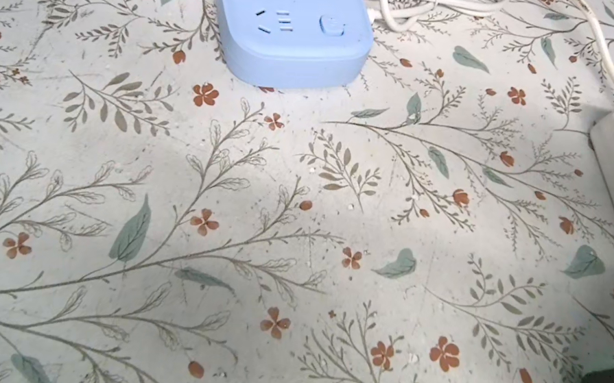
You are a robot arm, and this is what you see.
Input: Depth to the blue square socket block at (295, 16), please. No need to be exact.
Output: Looks like 29 centimetres.
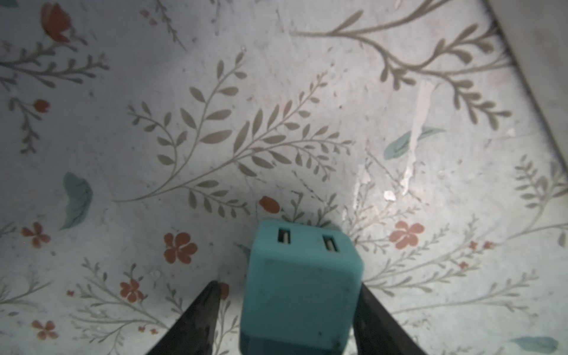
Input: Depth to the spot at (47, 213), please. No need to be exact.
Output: Looks like 9 centimetres.
